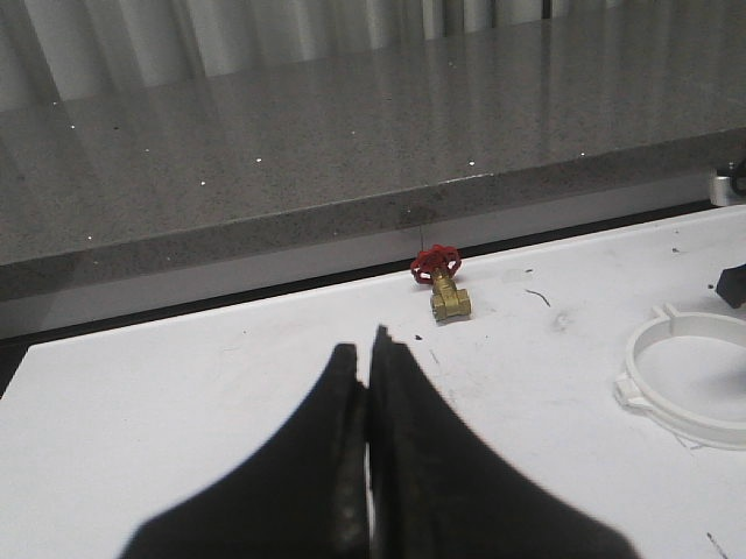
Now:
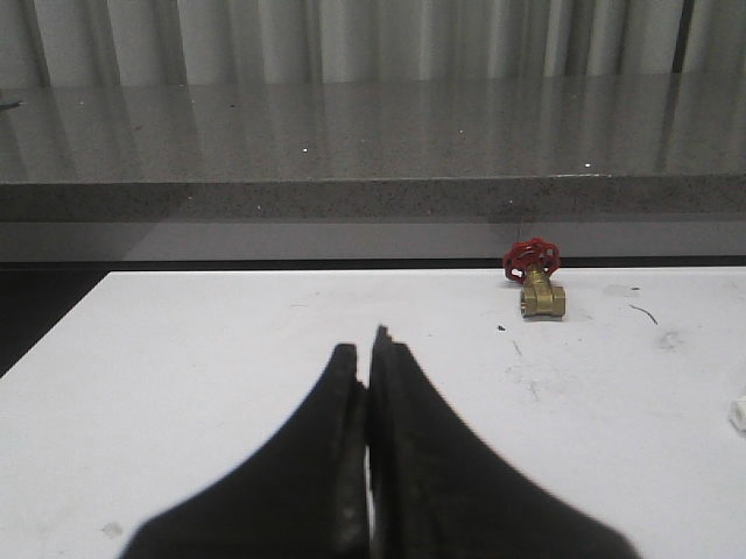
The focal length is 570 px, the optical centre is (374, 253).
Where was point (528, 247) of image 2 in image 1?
[431, 254]
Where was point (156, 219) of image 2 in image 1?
[66, 288]
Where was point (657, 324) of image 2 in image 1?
[550, 306]
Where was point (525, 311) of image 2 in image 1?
[437, 316]
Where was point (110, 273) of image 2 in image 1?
[30, 347]
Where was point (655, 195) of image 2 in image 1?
[534, 183]
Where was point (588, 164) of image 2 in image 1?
[473, 162]
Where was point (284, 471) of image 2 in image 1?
on the gripper
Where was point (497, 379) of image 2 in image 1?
hidden
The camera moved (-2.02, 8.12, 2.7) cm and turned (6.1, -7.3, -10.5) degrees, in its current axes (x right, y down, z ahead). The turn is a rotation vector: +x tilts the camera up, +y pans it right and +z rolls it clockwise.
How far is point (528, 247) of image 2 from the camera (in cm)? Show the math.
Same point in image 1: (431, 254)
Lens distortion: small
Without the rotation = (431, 254) rotated by (-6.1, 7.3, 10.5) degrees = (499, 333)
Shift in y = 333 - 247 = 86 px
Pixels from centre = 333 - 253 = 80 px
Depth = (focal length · move down - pixels from centre · move ahead) / shift = (570 · 8.12 - 80 · 2.7) / 86 = (4628.4 - 216) / 86 = 4412.4 / 86 = 51.3 cm
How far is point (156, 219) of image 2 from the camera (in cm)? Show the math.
Same point in image 1: (66, 288)
Lens distortion: small
Without the rotation = (66, 288) rotated by (-6.1, 7.3, 10.5) degrees = (146, 298)
Shift in y = 298 - 219 = 79 px
Pixels from centre = 298 - 253 = 45 px
Depth = (focal length · move down - pixels from centre · move ahead) / shift = (570 · 8.12 - 45 · 2.7) / 79 = (4628.4 - 121.5) / 79 = 4506.9 / 79 = 57.0 cm
